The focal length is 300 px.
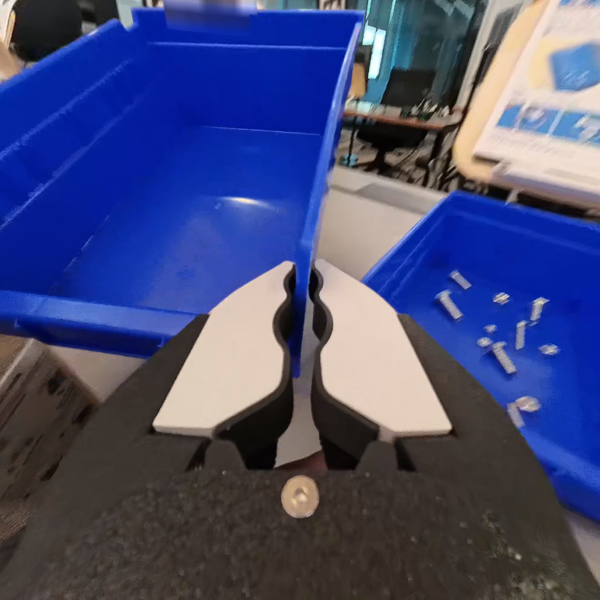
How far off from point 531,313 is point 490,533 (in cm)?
39.9

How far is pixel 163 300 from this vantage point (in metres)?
0.211

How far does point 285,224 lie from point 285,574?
0.740 ft

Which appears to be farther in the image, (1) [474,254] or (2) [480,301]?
(1) [474,254]

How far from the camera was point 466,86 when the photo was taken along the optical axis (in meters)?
4.108

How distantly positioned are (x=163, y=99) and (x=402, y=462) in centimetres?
37.5

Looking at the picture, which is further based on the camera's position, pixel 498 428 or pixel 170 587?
pixel 498 428

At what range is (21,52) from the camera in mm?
2560

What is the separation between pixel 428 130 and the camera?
2267 millimetres

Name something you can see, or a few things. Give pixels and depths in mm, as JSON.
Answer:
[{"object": "bin", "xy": [177, 199], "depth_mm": 269}, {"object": "instruction board", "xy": [575, 83], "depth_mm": 356}]

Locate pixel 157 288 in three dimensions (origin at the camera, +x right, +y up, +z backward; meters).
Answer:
(-0.101, 0.009, -0.216)

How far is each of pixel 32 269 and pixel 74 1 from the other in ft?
13.449

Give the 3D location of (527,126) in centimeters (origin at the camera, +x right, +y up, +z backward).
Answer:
(29.7, 22.8, -38.0)

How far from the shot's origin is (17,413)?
0.446 metres

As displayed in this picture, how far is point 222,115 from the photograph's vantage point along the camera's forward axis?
32.3cm

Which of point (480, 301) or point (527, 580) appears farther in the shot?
point (480, 301)

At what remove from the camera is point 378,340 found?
8.6 centimetres

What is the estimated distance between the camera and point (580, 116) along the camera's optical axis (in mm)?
354
